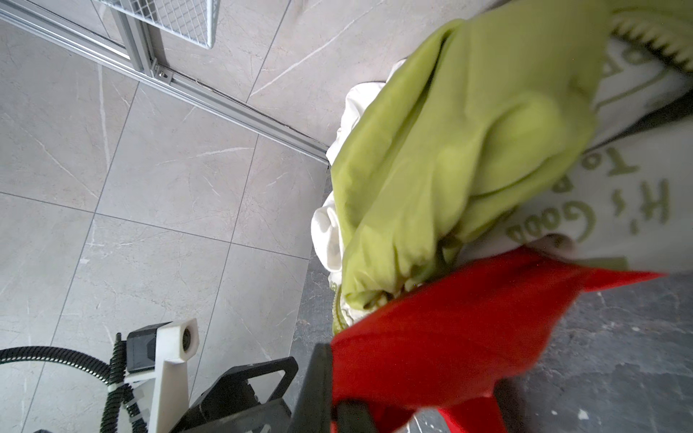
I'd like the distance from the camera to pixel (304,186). Estimated at 26.6 in.
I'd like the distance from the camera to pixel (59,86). Estimated at 17.7 in.
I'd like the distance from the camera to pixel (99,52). Estimated at 18.0 in.
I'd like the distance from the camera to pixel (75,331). Estimated at 17.8 in.
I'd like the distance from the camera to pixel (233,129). Estimated at 23.2 in.
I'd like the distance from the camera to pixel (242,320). Estimated at 23.3 in.
